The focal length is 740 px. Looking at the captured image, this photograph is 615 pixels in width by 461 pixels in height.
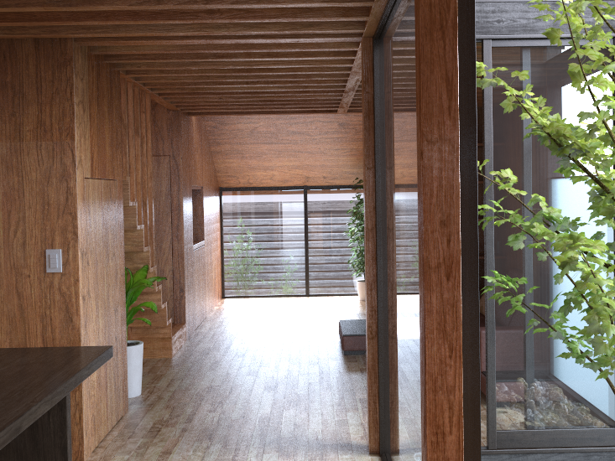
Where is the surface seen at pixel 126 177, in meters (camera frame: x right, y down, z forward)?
(-1.25, -0.37, 5.14)

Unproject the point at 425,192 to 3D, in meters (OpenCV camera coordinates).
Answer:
(0.32, -0.10, 1.98)

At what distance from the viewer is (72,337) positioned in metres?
4.09

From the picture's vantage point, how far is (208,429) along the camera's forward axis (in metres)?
4.64

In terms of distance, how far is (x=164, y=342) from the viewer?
6698 millimetres

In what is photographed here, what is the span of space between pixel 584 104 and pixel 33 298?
3.20 meters

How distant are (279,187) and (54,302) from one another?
6.47 m

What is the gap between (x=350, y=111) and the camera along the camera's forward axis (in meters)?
7.80

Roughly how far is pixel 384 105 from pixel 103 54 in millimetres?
1926

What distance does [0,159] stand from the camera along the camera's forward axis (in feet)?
13.3

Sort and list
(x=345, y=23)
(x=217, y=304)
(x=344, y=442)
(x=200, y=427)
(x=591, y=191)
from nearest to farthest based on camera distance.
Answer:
1. (x=591, y=191)
2. (x=345, y=23)
3. (x=344, y=442)
4. (x=200, y=427)
5. (x=217, y=304)

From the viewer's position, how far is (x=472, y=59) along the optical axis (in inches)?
79.4

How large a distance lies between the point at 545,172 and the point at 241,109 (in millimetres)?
3953

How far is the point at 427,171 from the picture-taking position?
1978 millimetres

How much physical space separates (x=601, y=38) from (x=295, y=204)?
24.2ft

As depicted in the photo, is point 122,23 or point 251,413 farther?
point 251,413

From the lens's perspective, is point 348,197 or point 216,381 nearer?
point 216,381

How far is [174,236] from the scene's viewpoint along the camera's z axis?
7421 mm

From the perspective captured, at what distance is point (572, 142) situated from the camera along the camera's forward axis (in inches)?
121

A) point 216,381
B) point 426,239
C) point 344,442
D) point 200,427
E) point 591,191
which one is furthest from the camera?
point 216,381

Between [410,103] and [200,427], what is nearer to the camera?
[410,103]

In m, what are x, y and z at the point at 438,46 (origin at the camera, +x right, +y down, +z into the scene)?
(0.35, -0.49, 1.96)

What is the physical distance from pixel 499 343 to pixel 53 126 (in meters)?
2.72
